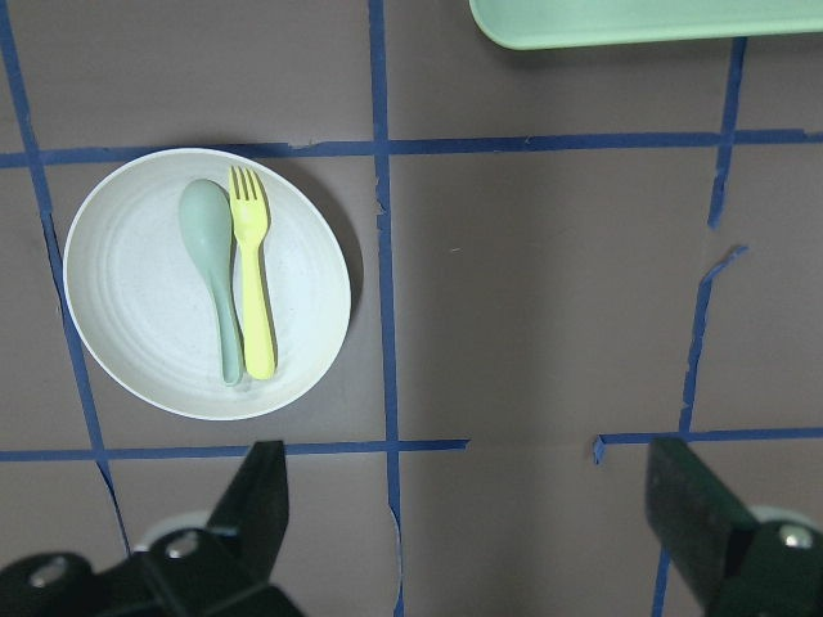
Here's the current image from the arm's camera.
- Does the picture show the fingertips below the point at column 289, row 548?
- No
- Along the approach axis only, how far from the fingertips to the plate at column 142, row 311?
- 284 mm
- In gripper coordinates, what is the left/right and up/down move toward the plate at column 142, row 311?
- Left by 226 mm, then down by 25 mm
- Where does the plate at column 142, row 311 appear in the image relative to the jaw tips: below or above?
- Above
